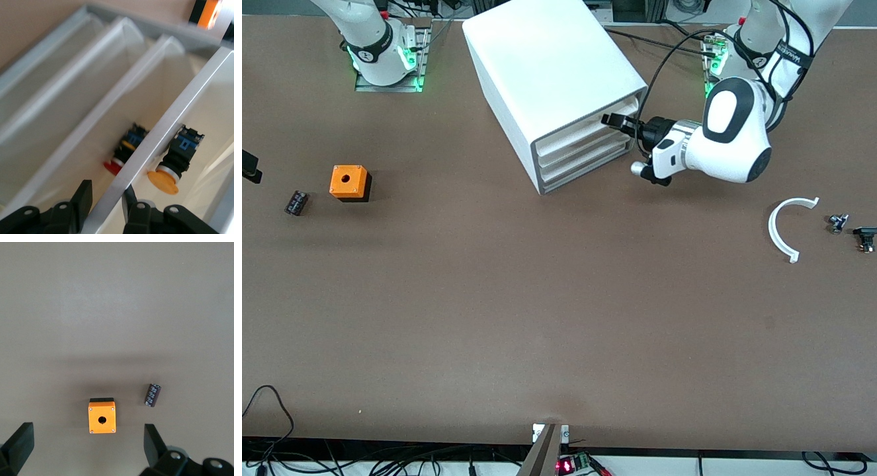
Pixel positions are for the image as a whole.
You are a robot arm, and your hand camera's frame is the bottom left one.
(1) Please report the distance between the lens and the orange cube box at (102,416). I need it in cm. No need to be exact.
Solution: 50 cm
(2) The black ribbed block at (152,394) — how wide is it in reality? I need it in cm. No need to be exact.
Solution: 3 cm
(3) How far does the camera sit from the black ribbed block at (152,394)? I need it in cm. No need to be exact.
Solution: 53 cm
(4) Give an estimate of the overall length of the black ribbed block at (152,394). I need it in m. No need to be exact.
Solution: 0.07 m
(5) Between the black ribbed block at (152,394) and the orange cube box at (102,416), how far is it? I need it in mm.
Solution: 155 mm
